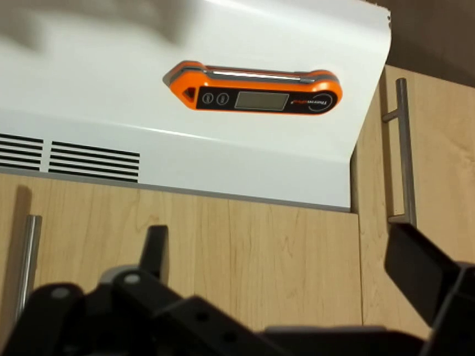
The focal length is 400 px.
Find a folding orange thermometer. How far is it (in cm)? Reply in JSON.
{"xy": [211, 87], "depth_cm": 34.1}
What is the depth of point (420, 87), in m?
0.54
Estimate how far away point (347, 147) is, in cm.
45.8
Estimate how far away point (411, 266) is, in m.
0.14
